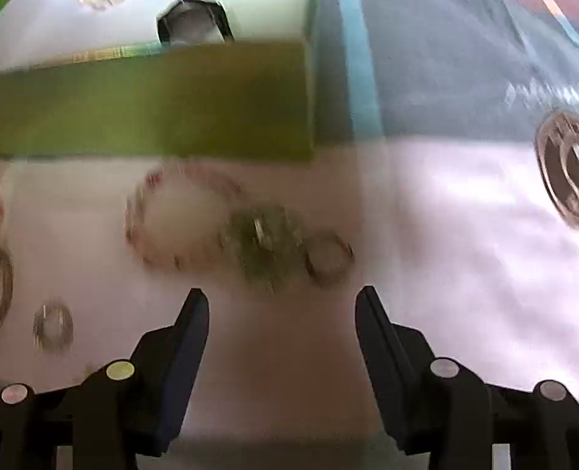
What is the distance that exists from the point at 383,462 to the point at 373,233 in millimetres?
96

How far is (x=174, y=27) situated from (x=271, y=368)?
0.638 ft

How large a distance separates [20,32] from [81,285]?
0.263 meters

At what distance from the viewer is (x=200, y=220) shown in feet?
0.553

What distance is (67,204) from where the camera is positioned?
17.7 centimetres

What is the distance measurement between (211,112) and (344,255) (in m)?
0.080

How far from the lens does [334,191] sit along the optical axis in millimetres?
170

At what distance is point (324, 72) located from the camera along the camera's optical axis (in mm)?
198

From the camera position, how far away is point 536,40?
0.609 ft

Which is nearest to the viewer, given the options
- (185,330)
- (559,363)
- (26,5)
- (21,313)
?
(185,330)

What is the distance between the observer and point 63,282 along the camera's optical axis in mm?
161

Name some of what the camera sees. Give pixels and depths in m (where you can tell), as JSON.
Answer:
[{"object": "green brooch", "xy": [266, 241], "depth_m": 0.161}, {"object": "dark ring", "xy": [329, 259]}, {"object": "pink bead bracelet", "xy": [182, 222]}, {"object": "green box", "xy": [142, 102], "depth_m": 0.141}]

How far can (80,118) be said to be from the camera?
0.502ft

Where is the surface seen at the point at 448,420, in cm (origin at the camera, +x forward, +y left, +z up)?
(6.3, -3.1, -3.7)

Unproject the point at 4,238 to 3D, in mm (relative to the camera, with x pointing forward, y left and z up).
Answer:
(172, 160, -6)

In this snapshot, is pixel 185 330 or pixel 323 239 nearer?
pixel 185 330

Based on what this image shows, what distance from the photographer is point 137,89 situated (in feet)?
0.439

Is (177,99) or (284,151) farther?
(284,151)
